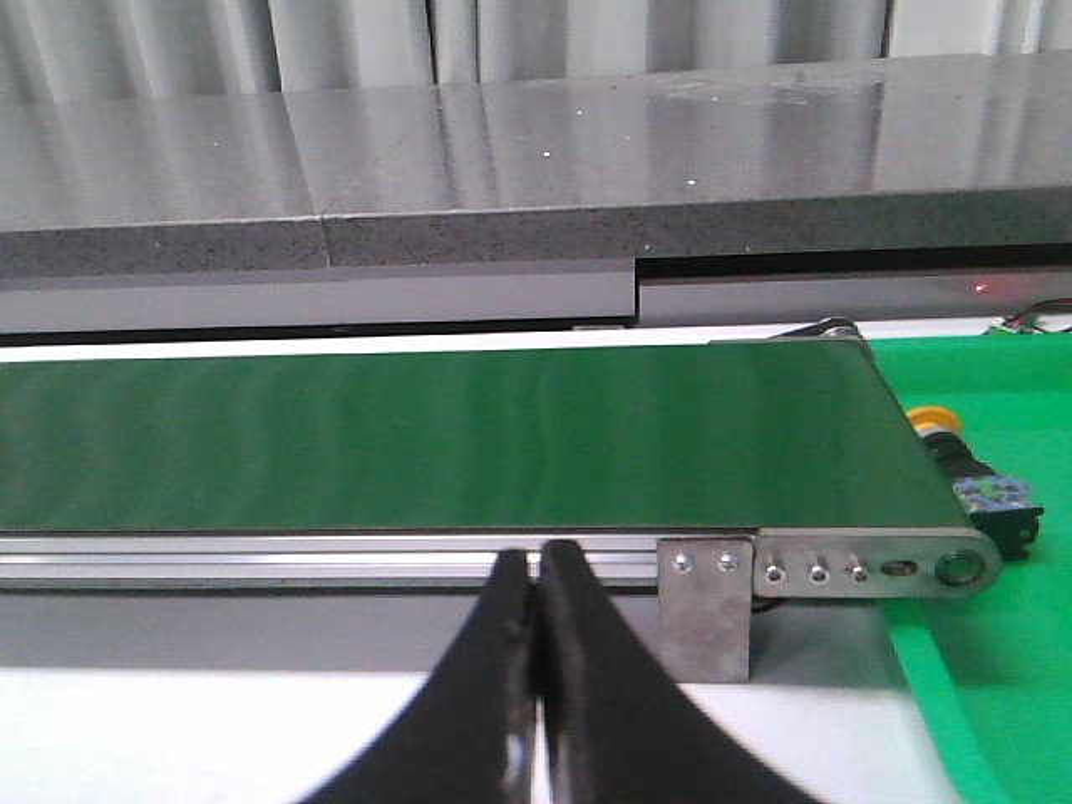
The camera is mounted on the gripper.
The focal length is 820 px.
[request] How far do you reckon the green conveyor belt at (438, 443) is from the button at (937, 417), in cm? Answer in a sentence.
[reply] The distance from the green conveyor belt at (438, 443) to the button at (937, 417) is 23.7 cm.
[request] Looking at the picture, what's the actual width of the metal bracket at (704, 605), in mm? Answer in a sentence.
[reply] The breadth of the metal bracket at (704, 605) is about 33 mm.
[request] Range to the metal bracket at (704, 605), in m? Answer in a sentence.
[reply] The metal bracket at (704, 605) sits 0.297 m from the camera.
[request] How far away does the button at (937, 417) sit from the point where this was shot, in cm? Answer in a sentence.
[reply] The depth of the button at (937, 417) is 39.4 cm.
